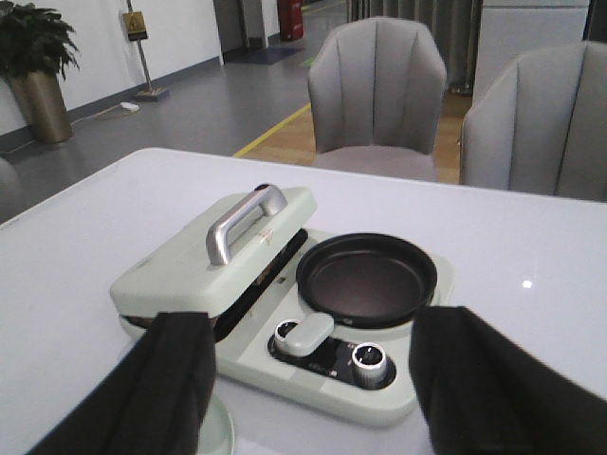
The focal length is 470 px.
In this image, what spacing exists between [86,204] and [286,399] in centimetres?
62.8

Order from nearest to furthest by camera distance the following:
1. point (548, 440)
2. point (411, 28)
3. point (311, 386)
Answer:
point (548, 440), point (311, 386), point (411, 28)

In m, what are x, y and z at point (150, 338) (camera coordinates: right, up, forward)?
(-0.030, -0.024, 0.093)

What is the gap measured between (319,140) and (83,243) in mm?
1119

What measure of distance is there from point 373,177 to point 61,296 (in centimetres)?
58.0

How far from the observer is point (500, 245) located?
70.2cm

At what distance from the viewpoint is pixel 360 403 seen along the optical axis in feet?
1.376

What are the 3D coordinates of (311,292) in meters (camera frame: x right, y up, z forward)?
(0.012, -0.089, 0.546)

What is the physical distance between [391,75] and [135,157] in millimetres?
1000

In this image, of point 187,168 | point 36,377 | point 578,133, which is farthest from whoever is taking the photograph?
point 578,133

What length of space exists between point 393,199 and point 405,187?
56mm

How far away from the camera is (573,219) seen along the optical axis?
74.9cm

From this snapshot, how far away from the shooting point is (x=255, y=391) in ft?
1.668

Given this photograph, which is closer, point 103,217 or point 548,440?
point 548,440

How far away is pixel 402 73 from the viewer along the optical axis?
1.674m

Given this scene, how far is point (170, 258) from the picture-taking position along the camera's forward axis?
545 millimetres

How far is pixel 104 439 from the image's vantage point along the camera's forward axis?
6.7cm

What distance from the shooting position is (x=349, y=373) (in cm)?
44.6

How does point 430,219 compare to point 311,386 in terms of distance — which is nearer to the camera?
point 311,386

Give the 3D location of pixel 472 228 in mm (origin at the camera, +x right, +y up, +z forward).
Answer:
(273, -20, 744)

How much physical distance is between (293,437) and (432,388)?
1.336 ft

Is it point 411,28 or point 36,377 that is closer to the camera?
point 36,377

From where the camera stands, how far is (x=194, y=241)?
1.869ft
